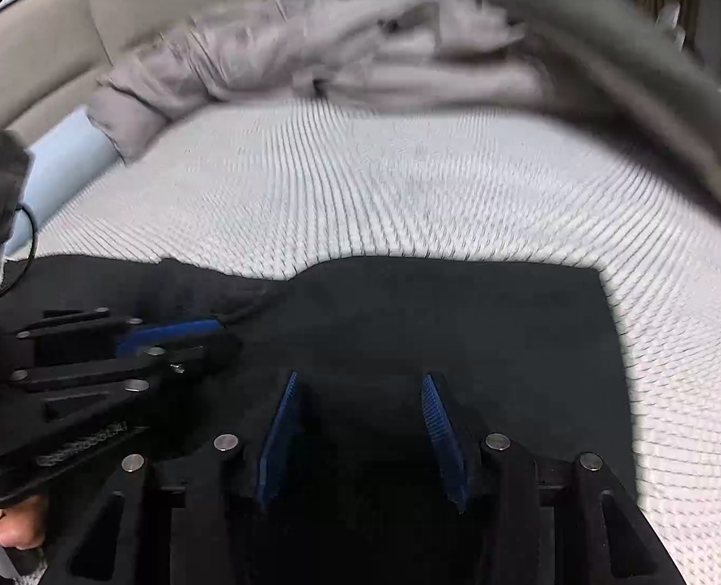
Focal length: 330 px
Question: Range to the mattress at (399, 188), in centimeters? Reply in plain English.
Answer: The distance between the lens and the mattress at (399, 188) is 26.3 centimeters.

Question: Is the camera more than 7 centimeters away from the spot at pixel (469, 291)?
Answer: Yes

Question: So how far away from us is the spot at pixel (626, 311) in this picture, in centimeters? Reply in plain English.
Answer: In this image, the depth of the spot at pixel (626, 311) is roughly 15.0 centimeters.

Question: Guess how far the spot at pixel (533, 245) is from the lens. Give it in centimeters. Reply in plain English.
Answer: Looking through the camera, the spot at pixel (533, 245) is about 20.3 centimeters away.

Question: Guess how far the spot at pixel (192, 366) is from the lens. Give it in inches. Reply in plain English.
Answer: From the viewpoint of this photo, the spot at pixel (192, 366) is 5.3 inches away.

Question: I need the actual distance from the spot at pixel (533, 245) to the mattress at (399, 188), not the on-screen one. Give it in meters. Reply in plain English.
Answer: As the crow flies, the spot at pixel (533, 245) to the mattress at (399, 188) is 0.119 meters.

